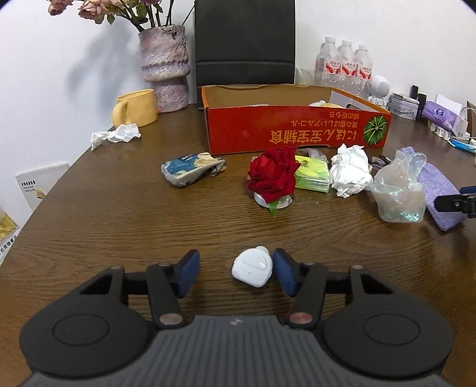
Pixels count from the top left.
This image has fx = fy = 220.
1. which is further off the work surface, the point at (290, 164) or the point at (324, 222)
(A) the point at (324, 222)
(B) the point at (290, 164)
B
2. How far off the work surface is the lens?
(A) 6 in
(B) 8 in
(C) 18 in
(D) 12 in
A
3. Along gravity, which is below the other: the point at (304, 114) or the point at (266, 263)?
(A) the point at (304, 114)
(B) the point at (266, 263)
B
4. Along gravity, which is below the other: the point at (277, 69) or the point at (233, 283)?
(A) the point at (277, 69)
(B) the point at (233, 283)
B
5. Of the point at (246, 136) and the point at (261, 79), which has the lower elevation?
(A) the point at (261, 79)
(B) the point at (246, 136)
B
